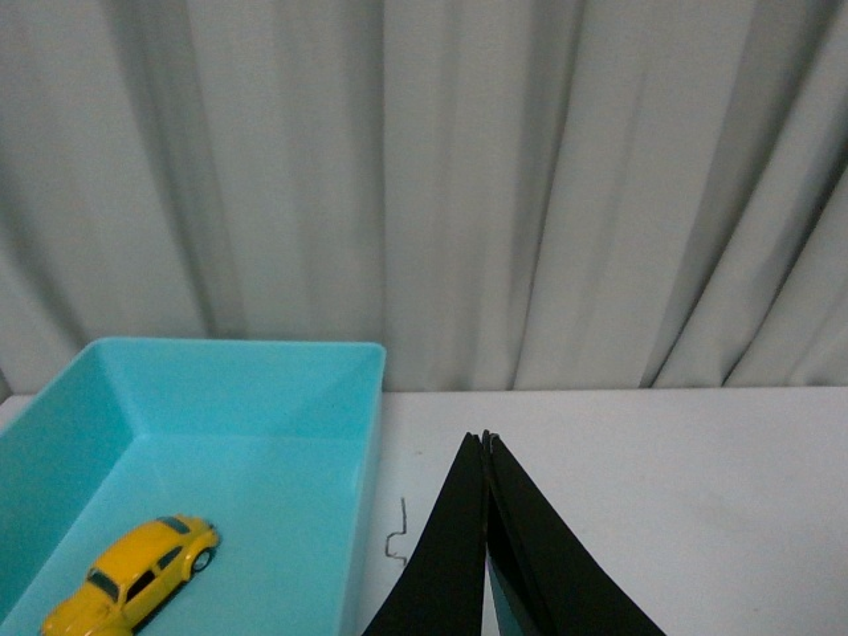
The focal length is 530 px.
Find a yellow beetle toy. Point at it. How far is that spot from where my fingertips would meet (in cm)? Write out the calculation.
Where the fingertips would meet: pixel (470, 437), depth ≈ 10.2 cm
Yellow beetle toy: pixel (133, 577), depth ≈ 31.6 cm
Ahead = object depth − fingertip depth = 31.6 − 10.2 = 21.4 cm
Right of the fingertips ≈ -18.4 cm
Down from the fingertips ≈ 13.0 cm
Straight-line distance = √(ahead² + right² + down²) = √(21.4² + (-18.4)² + 13.0²) = 31.1 cm
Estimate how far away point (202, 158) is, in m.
0.398
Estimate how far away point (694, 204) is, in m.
0.412
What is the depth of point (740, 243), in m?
0.433
